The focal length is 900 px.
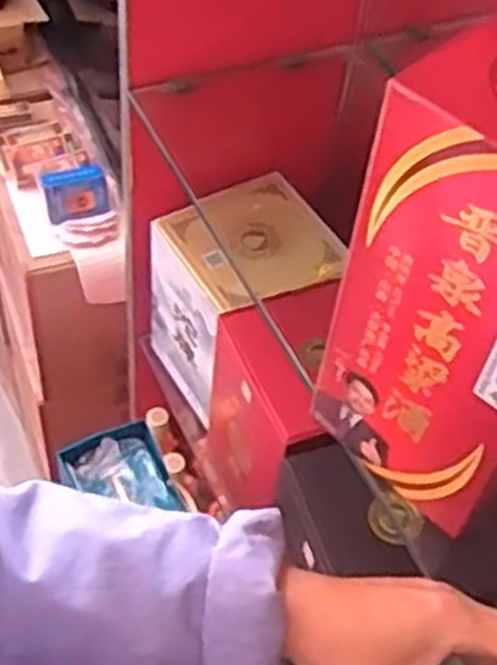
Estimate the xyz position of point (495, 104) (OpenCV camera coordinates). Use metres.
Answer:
(0.110, -0.102, 0.400)

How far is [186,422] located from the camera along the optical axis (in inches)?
49.29

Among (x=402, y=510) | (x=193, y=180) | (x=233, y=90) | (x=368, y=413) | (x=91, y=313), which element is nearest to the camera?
(x=368, y=413)

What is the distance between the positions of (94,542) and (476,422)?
8.43 inches

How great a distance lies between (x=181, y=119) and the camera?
2.935 ft

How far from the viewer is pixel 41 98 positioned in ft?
4.872

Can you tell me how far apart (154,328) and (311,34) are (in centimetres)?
38.3

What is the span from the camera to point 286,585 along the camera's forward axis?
428 millimetres

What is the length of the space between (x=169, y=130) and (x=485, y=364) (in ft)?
1.743

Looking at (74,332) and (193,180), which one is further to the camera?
(74,332)

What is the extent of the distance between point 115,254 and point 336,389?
0.749 metres

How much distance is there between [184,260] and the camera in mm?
928

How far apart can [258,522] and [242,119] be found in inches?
22.41

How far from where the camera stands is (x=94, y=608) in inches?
15.97

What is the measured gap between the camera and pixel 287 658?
0.420 metres

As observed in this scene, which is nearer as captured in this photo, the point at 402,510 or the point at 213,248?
the point at 402,510

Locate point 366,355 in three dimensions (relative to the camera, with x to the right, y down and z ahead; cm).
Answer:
(6.9, 1.3, 53.1)

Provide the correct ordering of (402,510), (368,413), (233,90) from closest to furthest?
(368,413), (402,510), (233,90)

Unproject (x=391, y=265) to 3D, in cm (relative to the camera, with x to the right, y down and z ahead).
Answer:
(7.5, -3.5, 47.0)

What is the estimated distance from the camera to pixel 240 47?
3.228 feet

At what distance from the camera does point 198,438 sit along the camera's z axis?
49.00 inches

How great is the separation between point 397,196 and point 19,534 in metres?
0.240

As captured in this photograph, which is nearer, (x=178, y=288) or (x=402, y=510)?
(x=402, y=510)
